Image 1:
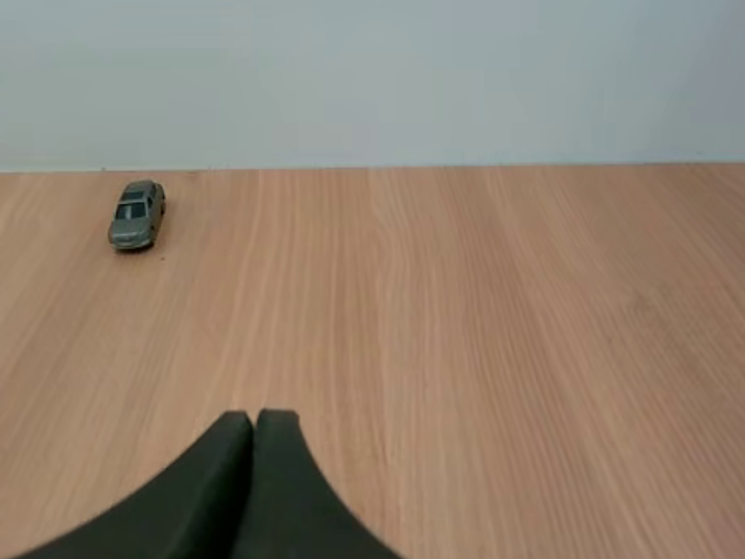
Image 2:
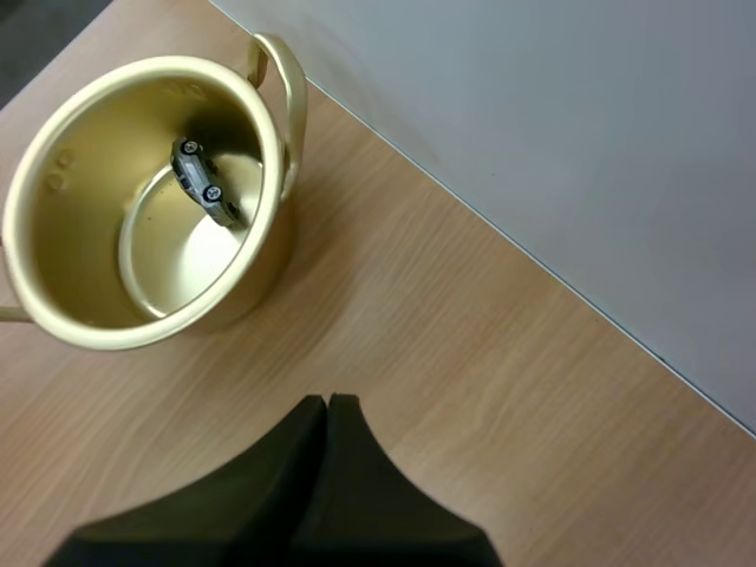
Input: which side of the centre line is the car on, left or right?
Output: left
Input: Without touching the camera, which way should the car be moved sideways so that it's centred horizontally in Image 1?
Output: right
